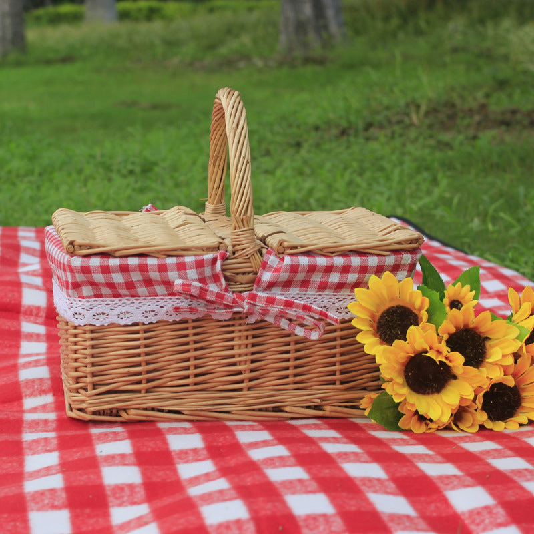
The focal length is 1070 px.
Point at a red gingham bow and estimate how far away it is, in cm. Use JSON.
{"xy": [261, 308], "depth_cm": 108.9}
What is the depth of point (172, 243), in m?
1.086
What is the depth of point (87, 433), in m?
1.101
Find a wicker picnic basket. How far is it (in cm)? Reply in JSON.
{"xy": [215, 342], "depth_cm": 111.8}
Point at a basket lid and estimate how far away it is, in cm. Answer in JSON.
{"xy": [136, 232], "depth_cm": 113.9}
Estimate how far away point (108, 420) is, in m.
1.131
